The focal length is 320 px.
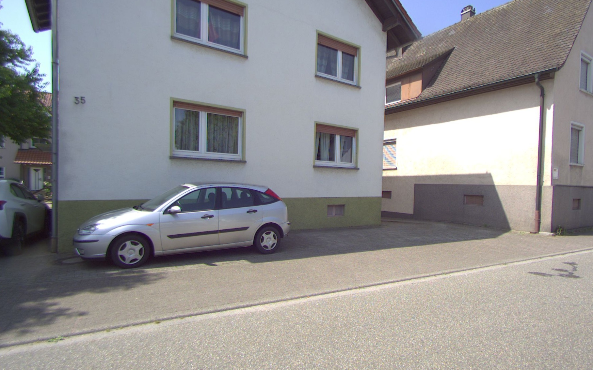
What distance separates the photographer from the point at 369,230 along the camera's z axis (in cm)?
1016

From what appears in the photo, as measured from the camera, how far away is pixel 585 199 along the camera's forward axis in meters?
12.7

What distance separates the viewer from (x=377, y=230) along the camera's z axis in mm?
10054

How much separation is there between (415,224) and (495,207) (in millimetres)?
3389

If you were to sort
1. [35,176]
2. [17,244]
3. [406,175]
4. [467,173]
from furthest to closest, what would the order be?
[35,176] → [406,175] → [467,173] → [17,244]

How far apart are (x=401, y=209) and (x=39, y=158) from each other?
31.7 metres

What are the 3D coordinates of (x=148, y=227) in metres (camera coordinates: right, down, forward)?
(-2.59, 0.72, 5.67)

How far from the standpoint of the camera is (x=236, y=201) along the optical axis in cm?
780

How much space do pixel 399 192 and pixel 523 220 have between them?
559 centimetres

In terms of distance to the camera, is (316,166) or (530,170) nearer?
(316,166)

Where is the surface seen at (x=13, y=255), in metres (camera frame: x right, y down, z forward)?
(-5.48, 1.32, 6.30)

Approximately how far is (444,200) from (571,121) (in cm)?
526

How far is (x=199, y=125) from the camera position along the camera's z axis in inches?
329

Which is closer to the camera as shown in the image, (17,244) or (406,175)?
(17,244)

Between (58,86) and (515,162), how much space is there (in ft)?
45.5

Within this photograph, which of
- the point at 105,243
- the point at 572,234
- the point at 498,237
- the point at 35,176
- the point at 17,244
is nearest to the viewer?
the point at 105,243

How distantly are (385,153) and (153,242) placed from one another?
1366 cm

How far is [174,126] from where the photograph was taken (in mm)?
8192

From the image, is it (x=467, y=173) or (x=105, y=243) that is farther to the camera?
(x=467, y=173)

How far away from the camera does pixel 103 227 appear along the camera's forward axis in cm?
539

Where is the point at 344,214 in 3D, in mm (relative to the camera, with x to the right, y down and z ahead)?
(1651, 1003, 11092)

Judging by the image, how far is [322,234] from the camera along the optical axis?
29.9ft

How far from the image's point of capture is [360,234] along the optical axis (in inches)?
370
